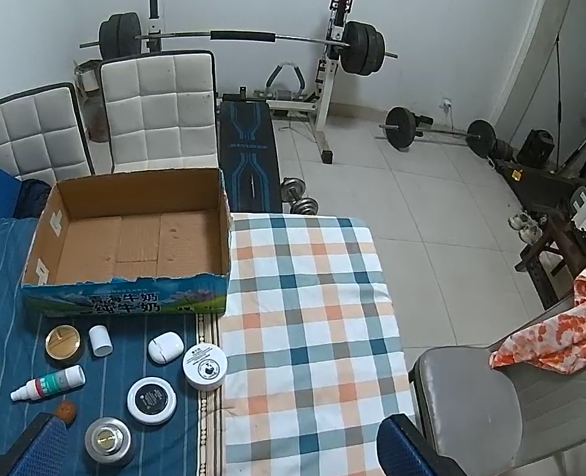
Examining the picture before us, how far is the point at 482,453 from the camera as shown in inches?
29.13

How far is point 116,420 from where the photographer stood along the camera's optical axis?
0.40 meters

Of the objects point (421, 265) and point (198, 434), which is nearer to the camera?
point (198, 434)

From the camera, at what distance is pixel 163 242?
65.3cm

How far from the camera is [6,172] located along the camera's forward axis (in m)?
0.94

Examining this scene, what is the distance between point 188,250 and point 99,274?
0.17 metres

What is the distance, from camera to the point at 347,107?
2.41 m

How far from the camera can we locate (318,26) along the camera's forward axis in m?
1.96

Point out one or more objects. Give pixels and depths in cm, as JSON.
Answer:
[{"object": "grey chair", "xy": [466, 401], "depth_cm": 82.7}, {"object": "checked cloth", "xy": [309, 334], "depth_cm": 58.5}]

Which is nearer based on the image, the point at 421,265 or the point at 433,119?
the point at 421,265

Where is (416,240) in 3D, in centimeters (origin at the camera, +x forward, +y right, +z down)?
(179.1, 61.9, -0.5)

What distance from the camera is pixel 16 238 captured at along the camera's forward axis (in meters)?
0.60

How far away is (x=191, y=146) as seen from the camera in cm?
127.2

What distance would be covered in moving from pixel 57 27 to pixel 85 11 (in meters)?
0.32

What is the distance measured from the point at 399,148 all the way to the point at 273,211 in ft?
3.84

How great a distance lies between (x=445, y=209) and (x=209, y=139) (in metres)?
1.38

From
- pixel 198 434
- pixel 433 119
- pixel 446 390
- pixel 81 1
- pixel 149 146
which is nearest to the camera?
pixel 198 434

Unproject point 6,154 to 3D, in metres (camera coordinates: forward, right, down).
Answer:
(0.913, -0.882, -0.317)
